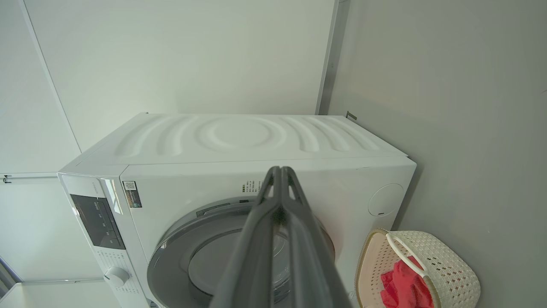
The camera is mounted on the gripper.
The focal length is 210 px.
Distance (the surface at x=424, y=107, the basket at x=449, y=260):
0.300m
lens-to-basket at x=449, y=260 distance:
0.368m
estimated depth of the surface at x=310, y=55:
0.752m
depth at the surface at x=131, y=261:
0.406m
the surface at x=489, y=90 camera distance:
0.319m
